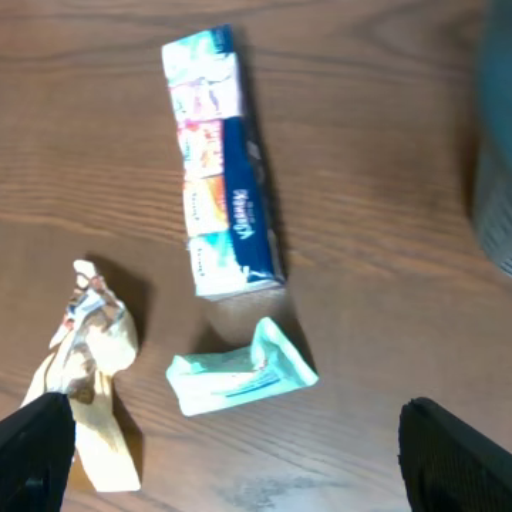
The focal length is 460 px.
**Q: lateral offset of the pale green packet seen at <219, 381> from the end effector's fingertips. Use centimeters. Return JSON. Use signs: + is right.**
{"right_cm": -1.4}

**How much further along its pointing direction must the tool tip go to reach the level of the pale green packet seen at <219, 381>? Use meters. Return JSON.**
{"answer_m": 0.232}

